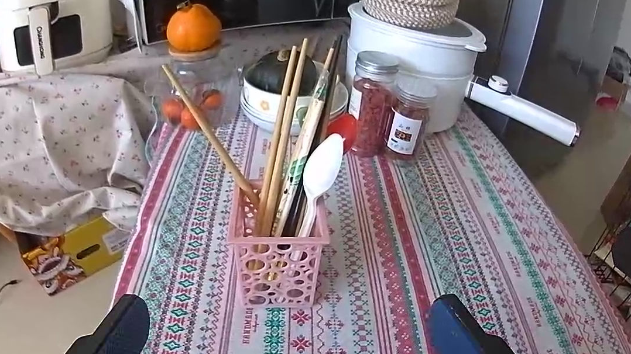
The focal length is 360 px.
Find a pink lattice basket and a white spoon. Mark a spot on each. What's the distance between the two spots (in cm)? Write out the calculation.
Pink lattice basket: at (277, 271), depth ≈ 29.4 cm
White spoon: at (323, 166), depth ≈ 27.8 cm
Offset in the image plane ≈ 9.3 cm
Depth offset = 29.4 − 27.8 = 1.6 cm
Straight-line distance = √(offset in the image plane² + depth offset²) = √(9.3² + 1.6²) = 9.4 cm
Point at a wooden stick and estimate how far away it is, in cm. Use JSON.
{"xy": [183, 94], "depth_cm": 27.2}
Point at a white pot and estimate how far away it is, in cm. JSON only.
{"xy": [443, 55], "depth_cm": 46.0}
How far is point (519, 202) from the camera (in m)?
0.46
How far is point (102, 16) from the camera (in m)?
0.53
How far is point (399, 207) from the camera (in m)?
0.45
